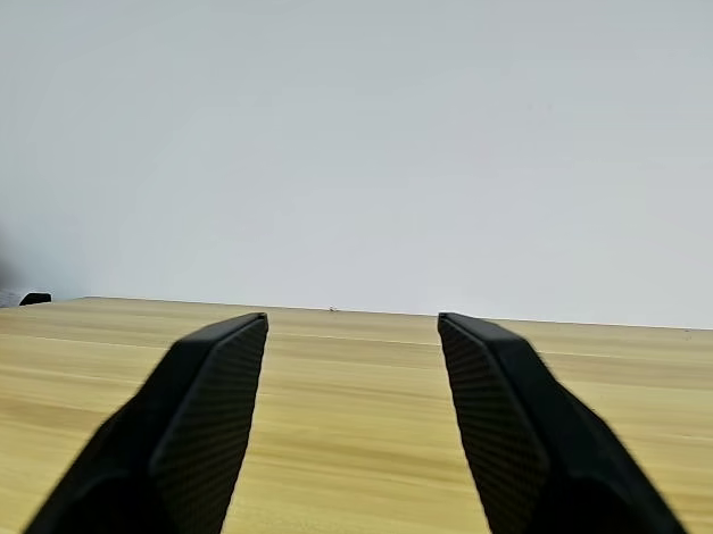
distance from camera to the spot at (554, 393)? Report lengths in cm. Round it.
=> approx. 6 cm
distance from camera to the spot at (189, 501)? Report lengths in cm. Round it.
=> approx. 6 cm
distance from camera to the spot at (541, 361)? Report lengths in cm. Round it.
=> approx. 7 cm
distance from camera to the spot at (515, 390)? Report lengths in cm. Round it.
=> approx. 6 cm
